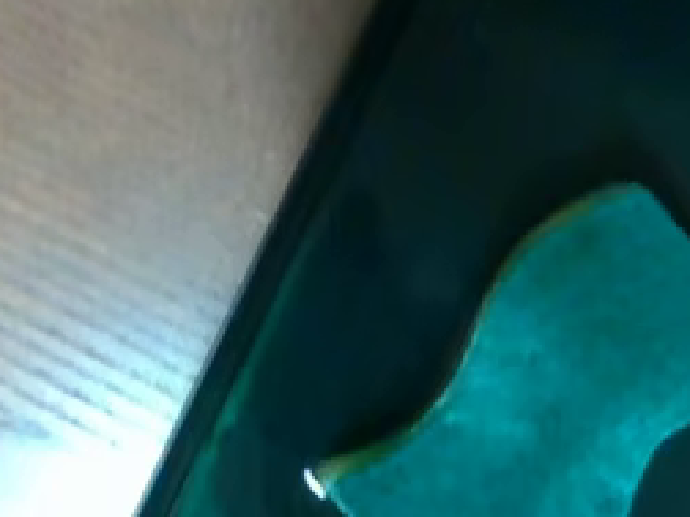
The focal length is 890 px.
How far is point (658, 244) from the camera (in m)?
0.231
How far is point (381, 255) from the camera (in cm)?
25.1
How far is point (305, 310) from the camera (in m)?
0.253
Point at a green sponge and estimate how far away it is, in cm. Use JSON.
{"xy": [620, 346], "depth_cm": 23.6}
